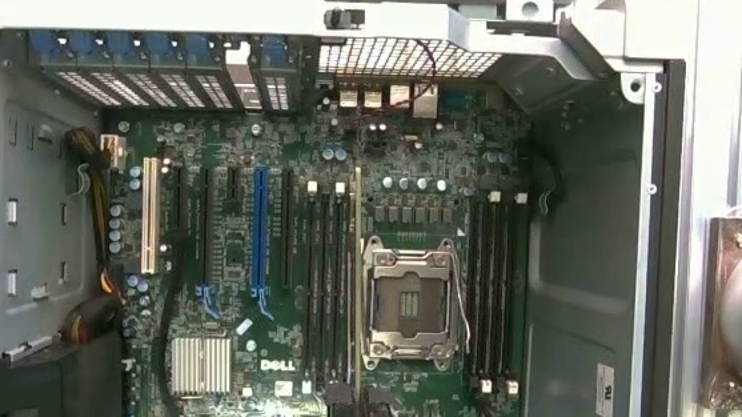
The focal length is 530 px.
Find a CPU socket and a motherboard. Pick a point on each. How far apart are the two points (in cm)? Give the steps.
CPU socket: pixel (412, 284), depth ≈ 40.2 cm
Motherboard: pixel (337, 241), depth ≈ 40.1 cm
Gap in the image plane ≈ 6.6 cm
Depth gap = 40.2 − 40.1 = 0.1 cm
Straight-line distance = √(gap in the image plane² + depth gap²) = √(6.6² + 0.1²) = 6.6 cm
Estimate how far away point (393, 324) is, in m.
0.402
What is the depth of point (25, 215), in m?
0.293
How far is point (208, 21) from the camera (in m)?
0.247
